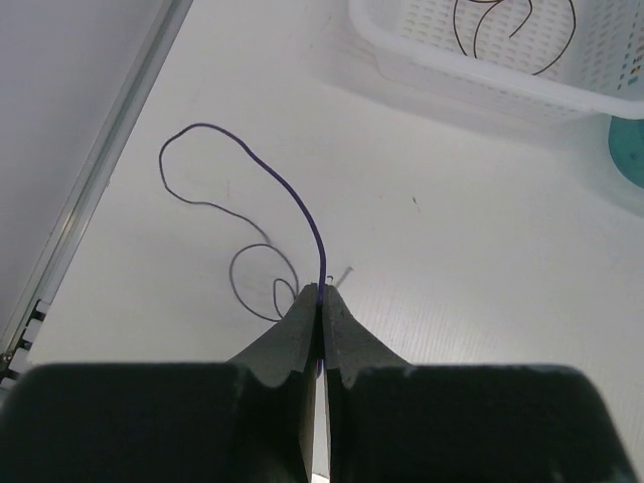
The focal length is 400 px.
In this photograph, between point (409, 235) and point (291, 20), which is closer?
point (409, 235)

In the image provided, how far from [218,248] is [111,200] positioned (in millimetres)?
120

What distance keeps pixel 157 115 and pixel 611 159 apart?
1.539ft

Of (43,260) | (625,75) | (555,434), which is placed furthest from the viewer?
(43,260)

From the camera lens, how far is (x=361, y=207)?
38.9 centimetres

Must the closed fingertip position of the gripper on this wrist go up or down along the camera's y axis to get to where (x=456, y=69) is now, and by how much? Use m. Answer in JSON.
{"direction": "up", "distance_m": 0.154}

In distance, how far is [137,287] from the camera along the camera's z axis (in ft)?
1.263

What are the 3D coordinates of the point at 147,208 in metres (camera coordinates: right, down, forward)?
(-0.162, -0.040, 0.396)

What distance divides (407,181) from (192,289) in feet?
0.772

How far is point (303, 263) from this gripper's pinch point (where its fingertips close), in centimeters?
23.3

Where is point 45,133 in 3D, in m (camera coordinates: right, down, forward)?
(-0.246, -0.108, 0.371)

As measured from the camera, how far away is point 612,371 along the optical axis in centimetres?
36.1

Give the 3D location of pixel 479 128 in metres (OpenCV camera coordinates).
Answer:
(0.174, -0.124, 0.398)

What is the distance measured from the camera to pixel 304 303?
122 mm

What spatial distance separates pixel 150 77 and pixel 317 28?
18.8 centimetres

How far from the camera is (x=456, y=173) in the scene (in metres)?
0.391

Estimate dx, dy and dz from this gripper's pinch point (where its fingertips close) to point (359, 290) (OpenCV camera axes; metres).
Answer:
(0.049, 0.022, 0.228)

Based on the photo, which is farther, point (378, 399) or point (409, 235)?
point (409, 235)

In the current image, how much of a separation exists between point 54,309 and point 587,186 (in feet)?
1.775

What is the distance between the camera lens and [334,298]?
12.7 centimetres

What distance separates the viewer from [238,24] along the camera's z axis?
422 mm

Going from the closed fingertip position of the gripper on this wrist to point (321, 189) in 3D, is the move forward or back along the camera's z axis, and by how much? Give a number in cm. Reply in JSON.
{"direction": "forward", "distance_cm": 24.3}

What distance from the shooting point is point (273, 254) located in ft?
1.262

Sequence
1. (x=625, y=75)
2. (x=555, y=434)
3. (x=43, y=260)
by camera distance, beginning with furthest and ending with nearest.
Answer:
(x=43, y=260) > (x=625, y=75) > (x=555, y=434)

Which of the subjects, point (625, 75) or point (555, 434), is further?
point (625, 75)

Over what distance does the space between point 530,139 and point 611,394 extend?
25.8cm

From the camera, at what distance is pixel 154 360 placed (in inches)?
14.78
